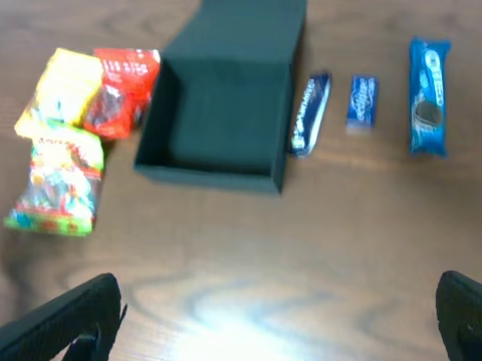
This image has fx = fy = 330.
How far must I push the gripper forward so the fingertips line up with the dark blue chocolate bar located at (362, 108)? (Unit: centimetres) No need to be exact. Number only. 41
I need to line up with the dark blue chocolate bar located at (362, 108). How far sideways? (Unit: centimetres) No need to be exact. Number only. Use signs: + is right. 13
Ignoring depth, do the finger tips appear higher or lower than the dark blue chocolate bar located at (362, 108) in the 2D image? lower
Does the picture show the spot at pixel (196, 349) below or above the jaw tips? below
